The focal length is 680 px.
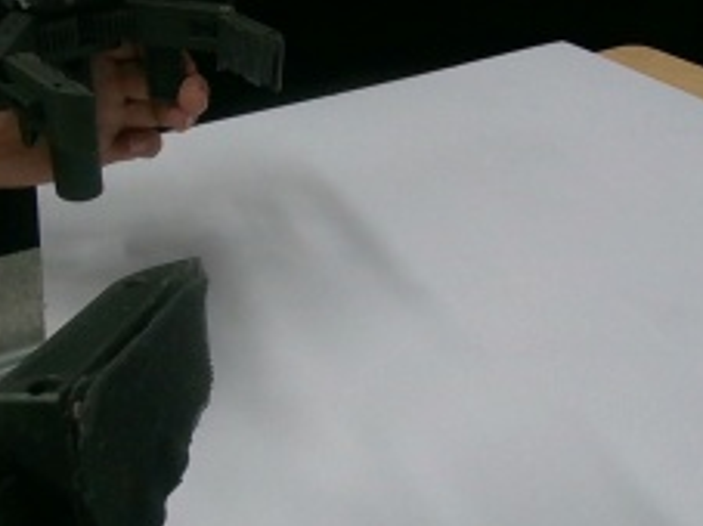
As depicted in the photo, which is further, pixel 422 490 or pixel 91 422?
pixel 422 490

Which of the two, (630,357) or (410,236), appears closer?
(630,357)

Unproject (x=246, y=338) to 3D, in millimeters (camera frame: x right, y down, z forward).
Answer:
(-53, 39, 350)

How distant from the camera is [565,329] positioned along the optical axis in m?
0.33

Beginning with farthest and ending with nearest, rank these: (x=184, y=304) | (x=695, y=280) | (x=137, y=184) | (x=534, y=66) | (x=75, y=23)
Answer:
1. (x=534, y=66)
2. (x=137, y=184)
3. (x=695, y=280)
4. (x=75, y=23)
5. (x=184, y=304)

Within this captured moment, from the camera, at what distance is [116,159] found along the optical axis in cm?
36.9

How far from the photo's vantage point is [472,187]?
451 mm

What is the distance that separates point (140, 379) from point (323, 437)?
0.22 metres

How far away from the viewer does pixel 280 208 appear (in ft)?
1.49

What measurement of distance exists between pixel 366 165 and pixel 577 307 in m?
0.21

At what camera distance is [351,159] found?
0.50 meters

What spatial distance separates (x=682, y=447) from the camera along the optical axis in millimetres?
261

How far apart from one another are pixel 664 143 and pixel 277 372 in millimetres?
332

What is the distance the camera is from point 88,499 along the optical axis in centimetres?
6.7

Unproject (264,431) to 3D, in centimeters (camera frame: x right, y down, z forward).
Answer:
(-3.7, 7.4, 29.7)

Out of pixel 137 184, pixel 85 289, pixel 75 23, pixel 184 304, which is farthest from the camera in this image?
pixel 137 184

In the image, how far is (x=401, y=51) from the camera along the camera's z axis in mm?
1211

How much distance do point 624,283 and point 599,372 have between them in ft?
0.23

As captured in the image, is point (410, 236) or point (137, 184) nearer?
point (410, 236)

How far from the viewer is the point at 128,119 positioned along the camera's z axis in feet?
1.18

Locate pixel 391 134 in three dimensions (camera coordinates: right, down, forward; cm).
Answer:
(3.3, -10.1, 53.0)

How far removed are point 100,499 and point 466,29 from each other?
1262 millimetres

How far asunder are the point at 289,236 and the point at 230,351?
10.5 cm
